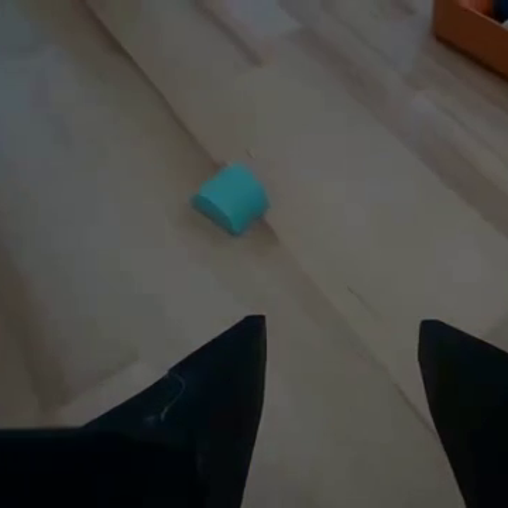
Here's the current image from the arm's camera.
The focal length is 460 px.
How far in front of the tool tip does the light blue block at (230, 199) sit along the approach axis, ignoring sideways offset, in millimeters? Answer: ~151 millimeters
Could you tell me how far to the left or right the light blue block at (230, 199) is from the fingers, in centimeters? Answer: left by 5.2 centimeters
